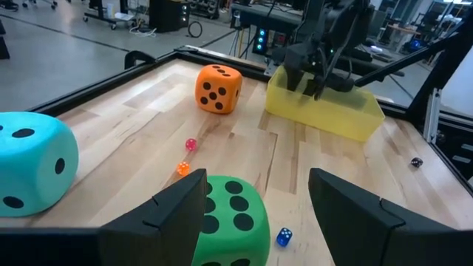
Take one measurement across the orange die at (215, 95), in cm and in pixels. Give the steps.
True span ~ 10.1 cm
Opposite edges: (211, 112), (223, 66)
Span in the image = sqrt((223 - 211)**2 + (112 - 66)**2) = 48 px
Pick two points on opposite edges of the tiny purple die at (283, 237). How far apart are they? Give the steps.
True span ~ 2.1 cm
Opposite edges: (279, 245), (288, 229)
Span in the image = sqrt((288 - 279)**2 + (245 - 229)**2) = 18 px
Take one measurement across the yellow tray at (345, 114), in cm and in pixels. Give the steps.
True span ~ 24.5 cm
Opposite edges: (268, 87), (381, 121)
Span in the image = sqrt((381 - 268)**2 + (121 - 87)**2) = 118 px
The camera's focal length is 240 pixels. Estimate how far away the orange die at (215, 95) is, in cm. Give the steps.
Depth = focal length * true span / span in the image = 240 * 10.1 / 48 = 50.5 cm
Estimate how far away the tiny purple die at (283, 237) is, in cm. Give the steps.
Depth = focal length * true span / span in the image = 240 * 2.1 / 18 = 28.0 cm
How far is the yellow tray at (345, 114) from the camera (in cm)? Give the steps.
Depth = focal length * true span / span in the image = 240 * 24.5 / 118 = 49.8 cm
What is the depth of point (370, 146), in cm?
51.2
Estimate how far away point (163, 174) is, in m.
0.333
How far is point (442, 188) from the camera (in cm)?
43.2
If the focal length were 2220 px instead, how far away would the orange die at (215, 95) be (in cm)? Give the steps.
Depth = focal length * true span / span in the image = 2220 * 10.1 / 48 = 467.1 cm
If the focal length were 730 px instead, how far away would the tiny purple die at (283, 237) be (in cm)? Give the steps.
Depth = focal length * true span / span in the image = 730 * 2.1 / 18 = 85.2 cm
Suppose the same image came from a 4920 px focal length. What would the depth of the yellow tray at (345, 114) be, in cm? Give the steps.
Depth = focal length * true span / span in the image = 4920 * 24.5 / 118 = 1021.5 cm
